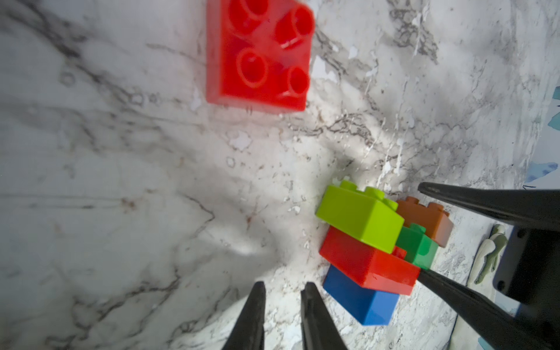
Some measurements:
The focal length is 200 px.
The spot at pixel (x=371, y=137) lies at roughly 0.127 meters from the camera.
The z-distance from the camera to the spot at pixel (x=276, y=189) is 0.097 meters.
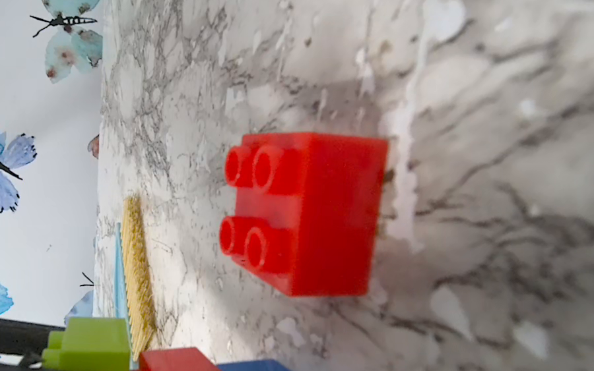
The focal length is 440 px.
The spot at pixel (x=358, y=225) lies at roughly 0.099 meters from the camera.
The z-distance from the camera to the spot at pixel (x=90, y=303) is 0.614 meters.
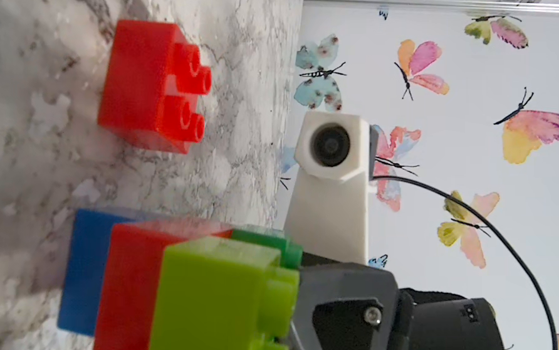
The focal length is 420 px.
The spot at pixel (x=279, y=317) lies at roughly 0.080 meters from the camera.
The z-distance from the camera to the spot at pixel (x=172, y=288) is 0.077 meters.
